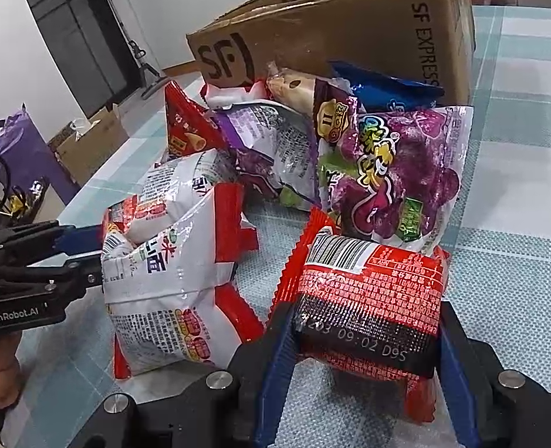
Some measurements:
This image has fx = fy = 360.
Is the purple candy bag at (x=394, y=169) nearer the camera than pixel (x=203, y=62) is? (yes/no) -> yes
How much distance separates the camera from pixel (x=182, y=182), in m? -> 0.203 m from the camera.
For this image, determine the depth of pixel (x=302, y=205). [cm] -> Depth: 21.4 cm.
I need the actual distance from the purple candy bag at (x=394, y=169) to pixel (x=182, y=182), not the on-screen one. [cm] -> The distance is about 11.8 cm.
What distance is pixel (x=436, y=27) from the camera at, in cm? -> I'd estimate 15.9 cm.
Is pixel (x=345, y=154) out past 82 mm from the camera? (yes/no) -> yes
